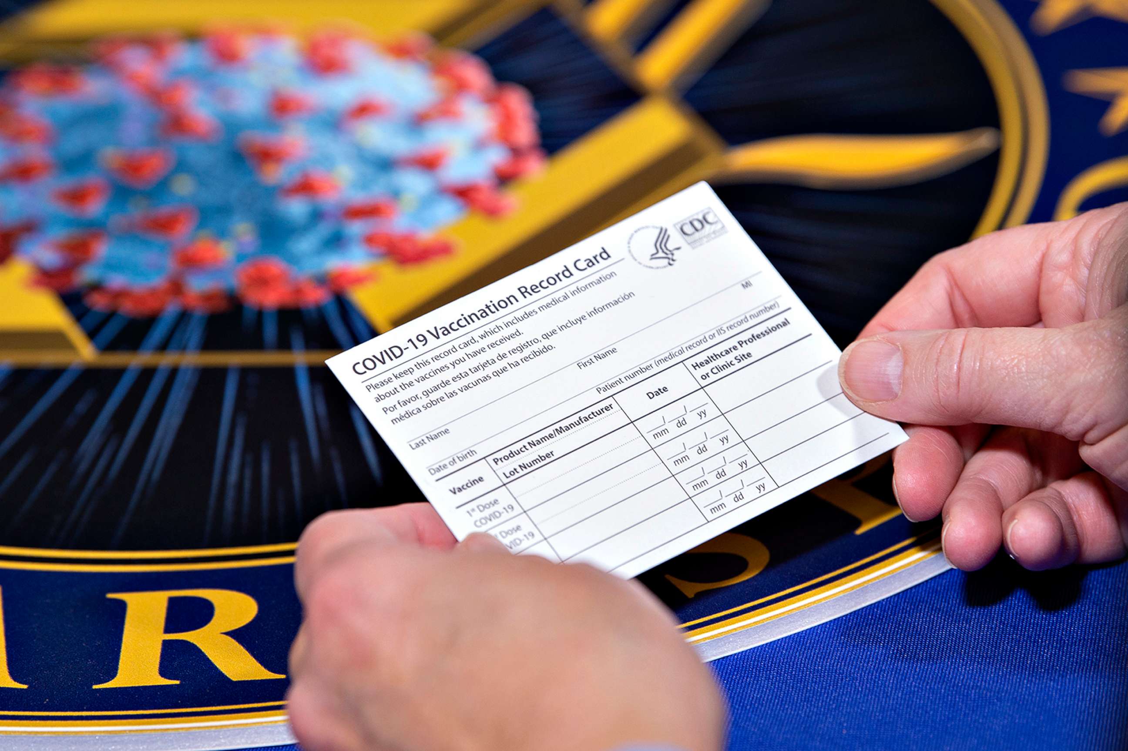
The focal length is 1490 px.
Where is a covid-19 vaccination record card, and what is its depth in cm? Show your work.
Location: (617, 395)
Edge pixels: (369, 417), (897, 426)
Size in the image = √((897 - 369)² + (426 - 417)²) = 528 px
Physical size ≈ 11.8 cm
Distance from the camera = focal length × physical size / size in the image = 1490 × 11.8 / 528 = 33.3 cm
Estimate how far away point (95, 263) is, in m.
0.440
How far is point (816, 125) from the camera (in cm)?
45.5
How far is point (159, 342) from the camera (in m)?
0.416
